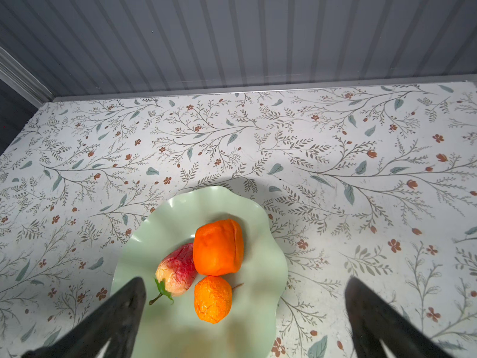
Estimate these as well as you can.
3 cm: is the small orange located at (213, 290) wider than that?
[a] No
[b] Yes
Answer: [b]
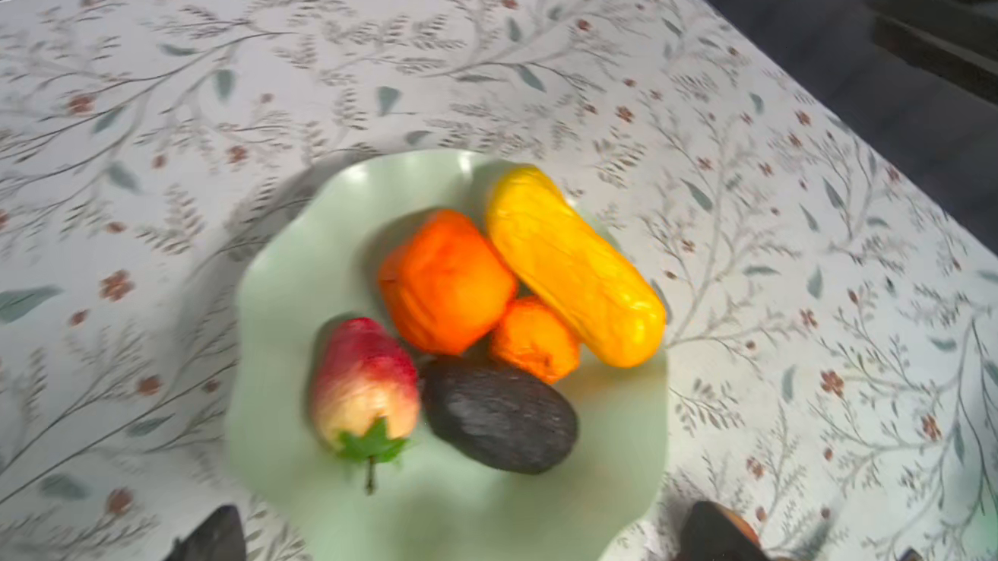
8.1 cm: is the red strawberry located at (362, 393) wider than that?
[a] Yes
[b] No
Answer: [b]
